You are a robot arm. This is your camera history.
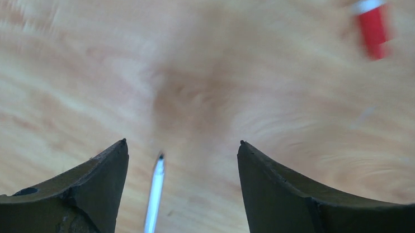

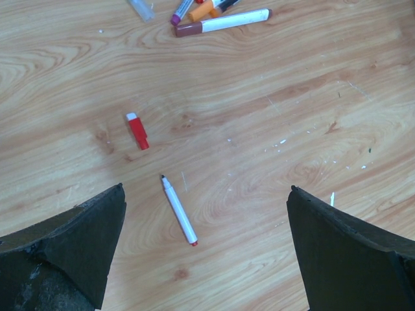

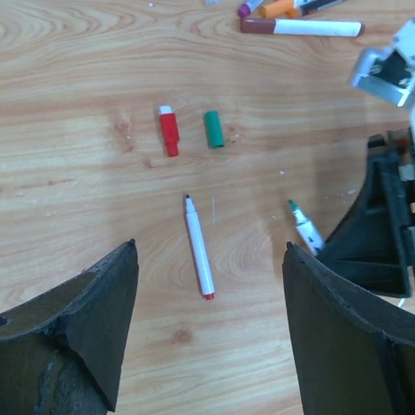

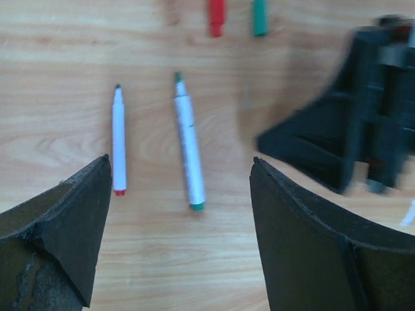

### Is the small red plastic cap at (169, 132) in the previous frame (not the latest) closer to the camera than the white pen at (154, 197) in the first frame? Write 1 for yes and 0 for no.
0

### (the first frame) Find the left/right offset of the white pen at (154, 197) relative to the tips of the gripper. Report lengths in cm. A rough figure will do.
3 cm to the left

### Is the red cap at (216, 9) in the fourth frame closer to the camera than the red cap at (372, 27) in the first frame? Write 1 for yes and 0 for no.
0

